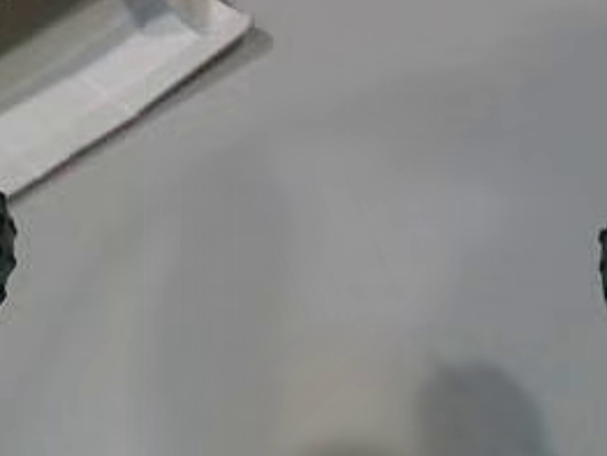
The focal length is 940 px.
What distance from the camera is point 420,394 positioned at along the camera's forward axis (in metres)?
0.149

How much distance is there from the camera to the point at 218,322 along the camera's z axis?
0.164 metres

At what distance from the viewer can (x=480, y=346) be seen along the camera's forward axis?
0.503 ft

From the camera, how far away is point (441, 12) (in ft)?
0.709

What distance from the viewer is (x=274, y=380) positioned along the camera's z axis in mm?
154

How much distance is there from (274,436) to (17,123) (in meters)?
0.098

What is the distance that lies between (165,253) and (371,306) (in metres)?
0.041

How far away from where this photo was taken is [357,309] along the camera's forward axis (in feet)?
0.531

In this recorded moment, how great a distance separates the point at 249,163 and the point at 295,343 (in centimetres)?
4.7

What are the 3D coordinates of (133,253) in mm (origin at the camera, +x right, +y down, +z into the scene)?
(-32, 5, 179)

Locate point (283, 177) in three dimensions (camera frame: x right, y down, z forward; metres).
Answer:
(-0.004, -0.010, 0.187)

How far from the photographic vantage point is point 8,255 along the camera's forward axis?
0.338ft

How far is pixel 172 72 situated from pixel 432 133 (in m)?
0.062

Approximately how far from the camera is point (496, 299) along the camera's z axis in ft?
0.522

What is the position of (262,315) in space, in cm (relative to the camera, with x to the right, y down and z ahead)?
(-0.7, 1.5, 16.4)

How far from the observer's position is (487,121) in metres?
0.189

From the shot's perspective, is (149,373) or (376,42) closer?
(149,373)

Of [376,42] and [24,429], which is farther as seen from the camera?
[376,42]

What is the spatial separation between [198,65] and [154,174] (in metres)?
0.034
